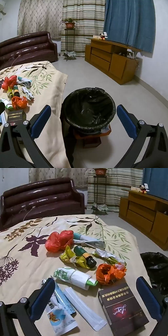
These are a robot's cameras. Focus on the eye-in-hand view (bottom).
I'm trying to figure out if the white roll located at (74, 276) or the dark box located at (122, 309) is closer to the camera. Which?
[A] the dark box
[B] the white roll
A

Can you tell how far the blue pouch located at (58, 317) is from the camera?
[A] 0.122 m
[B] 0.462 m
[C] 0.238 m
A

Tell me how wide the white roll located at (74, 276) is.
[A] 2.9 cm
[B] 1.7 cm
A

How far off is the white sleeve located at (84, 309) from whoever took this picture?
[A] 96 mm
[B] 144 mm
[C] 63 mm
B

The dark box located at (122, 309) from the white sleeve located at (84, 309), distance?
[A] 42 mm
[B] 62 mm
B

